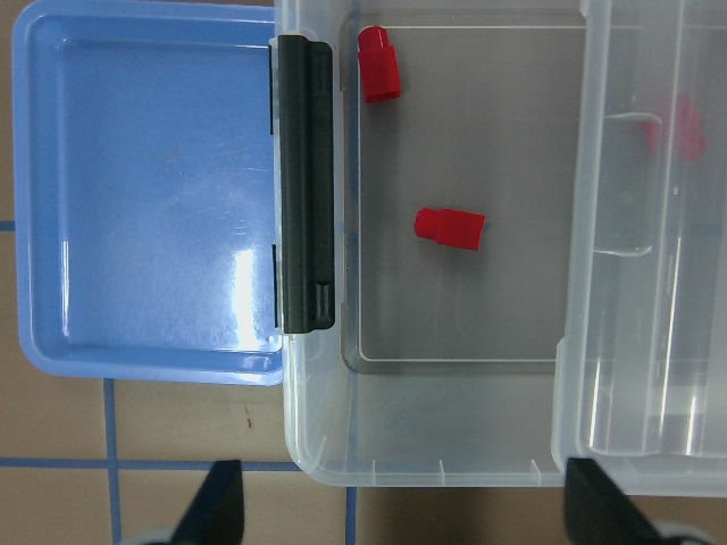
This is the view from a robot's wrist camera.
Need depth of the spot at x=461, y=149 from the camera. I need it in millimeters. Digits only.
482

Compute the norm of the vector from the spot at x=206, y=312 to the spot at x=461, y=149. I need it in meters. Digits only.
0.286

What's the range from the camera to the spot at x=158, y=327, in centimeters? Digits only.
50.7

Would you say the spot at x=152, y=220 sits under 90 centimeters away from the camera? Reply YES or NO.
YES

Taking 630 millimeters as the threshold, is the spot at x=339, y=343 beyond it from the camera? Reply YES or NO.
NO

